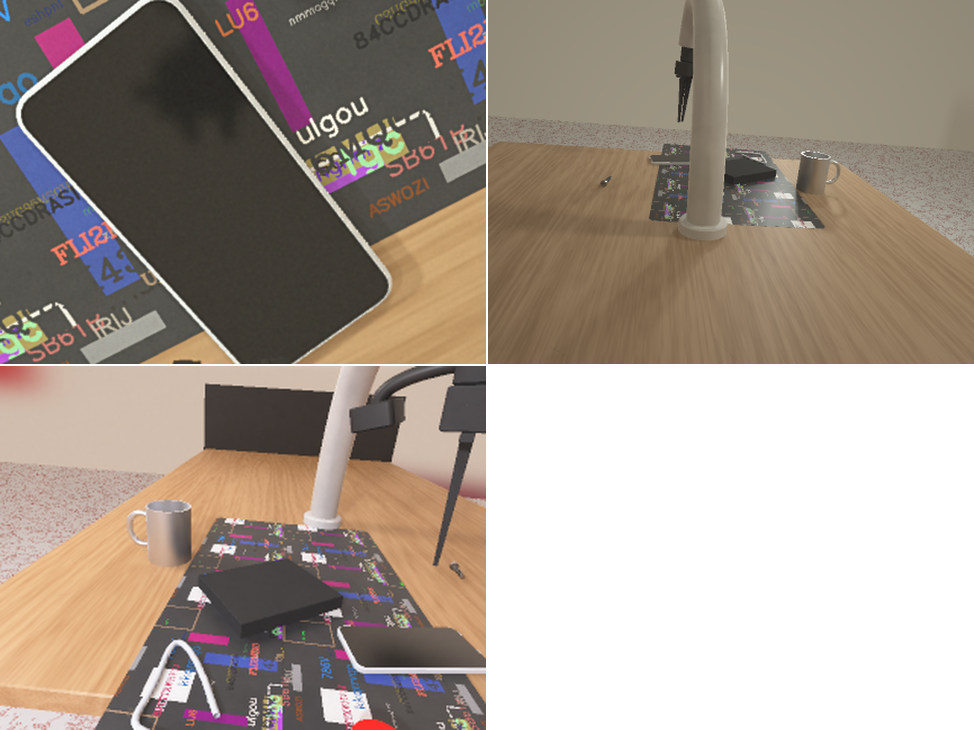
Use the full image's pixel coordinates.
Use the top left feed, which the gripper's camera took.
(1) i need the depth for the phone at (203, 186)
Report lengths in millimeters.
Solution: about 242 millimetres
(2) distance camera point (223, 289)
Report lengths in millimeters.
Solution: about 256 millimetres
(3) Can you measure point (240, 327) to the phone at (203, 186)? Report lengths in millimeters.
Solution: about 64 millimetres
(4) Any idea how far point (447, 182) is from point (166, 225)? Report lengths in millimeters.
Solution: about 117 millimetres
(5) Depth estimate for point (447, 182), please. Report lengths in millimeters.
Solution: about 257 millimetres
(6) Could you work out the distance between point (267, 100) and point (430, 339)? Report lengths in millimeters.
Solution: about 132 millimetres
